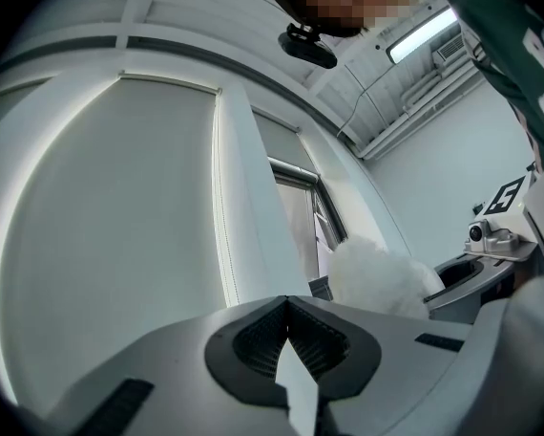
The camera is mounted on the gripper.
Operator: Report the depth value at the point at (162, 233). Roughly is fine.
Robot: It's 13 in away.
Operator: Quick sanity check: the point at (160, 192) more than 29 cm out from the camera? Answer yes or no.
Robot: Yes
